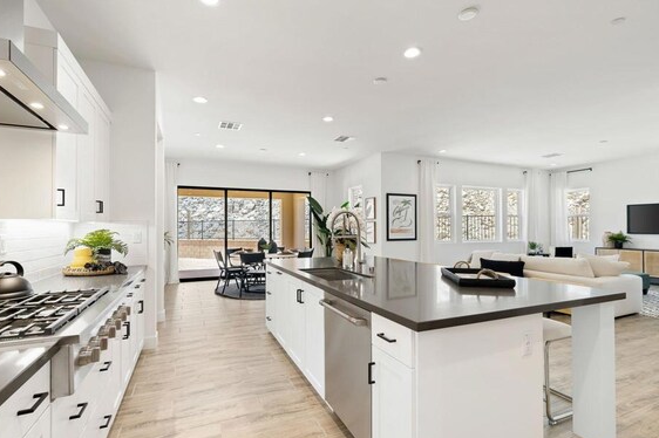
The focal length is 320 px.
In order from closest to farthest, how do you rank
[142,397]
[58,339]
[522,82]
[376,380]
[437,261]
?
[58,339] → [376,380] → [142,397] → [522,82] → [437,261]

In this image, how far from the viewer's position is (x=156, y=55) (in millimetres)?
3131

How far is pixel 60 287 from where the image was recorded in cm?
204

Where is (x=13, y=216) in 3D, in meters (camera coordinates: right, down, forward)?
(-1.82, -0.01, 1.82)

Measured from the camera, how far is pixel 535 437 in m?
1.56

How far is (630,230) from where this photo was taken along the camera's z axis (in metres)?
7.84

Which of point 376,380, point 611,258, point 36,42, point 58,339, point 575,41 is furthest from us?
point 611,258

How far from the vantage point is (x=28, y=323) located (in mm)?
1197

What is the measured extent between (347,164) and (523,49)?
18.8 ft

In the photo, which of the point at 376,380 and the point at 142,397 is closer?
the point at 376,380

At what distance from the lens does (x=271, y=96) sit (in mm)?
4160

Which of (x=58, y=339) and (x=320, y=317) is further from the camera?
(x=320, y=317)

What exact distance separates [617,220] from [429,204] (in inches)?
187

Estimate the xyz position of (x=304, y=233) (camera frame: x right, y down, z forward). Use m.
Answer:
(-0.74, 0.44, 9.30)

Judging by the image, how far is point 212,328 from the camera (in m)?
4.06

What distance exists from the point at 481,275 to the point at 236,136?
5.08 meters

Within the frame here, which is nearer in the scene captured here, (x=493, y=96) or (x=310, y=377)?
(x=310, y=377)

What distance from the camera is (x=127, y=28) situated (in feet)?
8.87

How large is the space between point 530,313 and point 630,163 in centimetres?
918

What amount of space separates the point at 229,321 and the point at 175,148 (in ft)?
13.6

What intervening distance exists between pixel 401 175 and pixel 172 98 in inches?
199

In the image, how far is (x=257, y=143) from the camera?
6407 mm

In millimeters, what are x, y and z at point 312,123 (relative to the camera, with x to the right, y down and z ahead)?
(-281, -1520, 5251)
